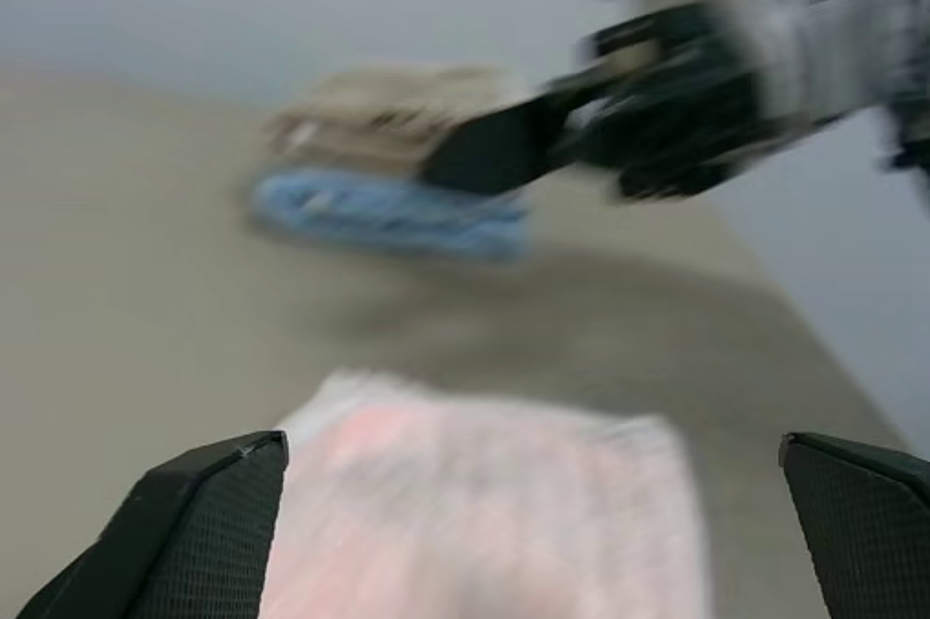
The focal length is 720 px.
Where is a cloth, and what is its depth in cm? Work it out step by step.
Position in the image: (322, 203)
Edges: (255, 193), (525, 235)
Apparent size = √((525 − 255)² + (235 − 193)²) = 273 px
True size ≈ 16.5 cm
Depth = focal length × true size ÷ apparent size = 720 × 16.5 ÷ 273 = 43.5 cm
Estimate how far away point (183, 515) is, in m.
0.070
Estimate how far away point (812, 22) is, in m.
0.265
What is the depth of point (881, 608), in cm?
7.8
